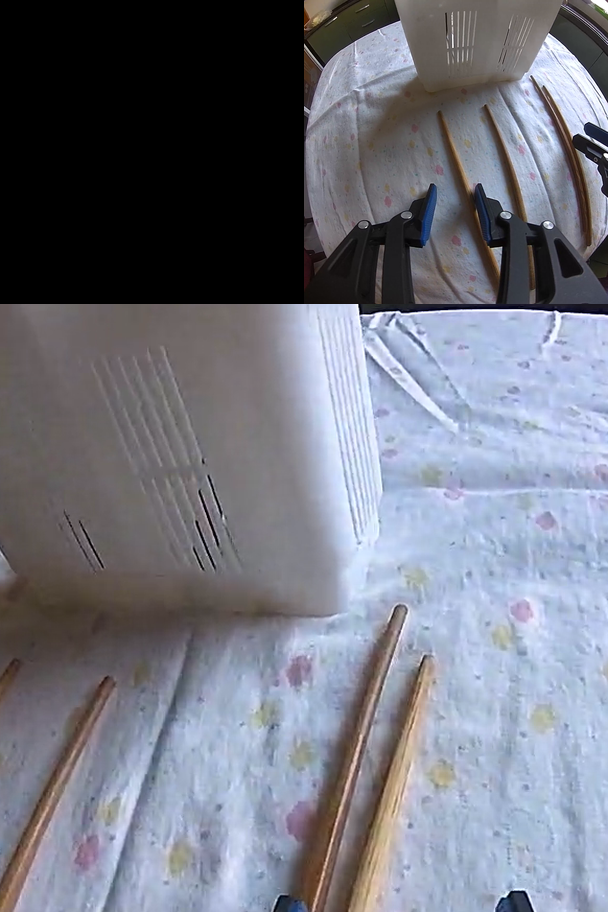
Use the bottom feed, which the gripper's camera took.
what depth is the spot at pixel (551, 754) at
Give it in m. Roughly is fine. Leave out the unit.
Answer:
0.15
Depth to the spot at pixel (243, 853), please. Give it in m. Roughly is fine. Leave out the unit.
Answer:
0.15
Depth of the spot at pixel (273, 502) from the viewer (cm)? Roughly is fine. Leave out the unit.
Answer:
17
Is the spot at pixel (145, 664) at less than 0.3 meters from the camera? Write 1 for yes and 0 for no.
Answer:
1
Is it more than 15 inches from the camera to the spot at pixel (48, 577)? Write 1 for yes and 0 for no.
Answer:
0
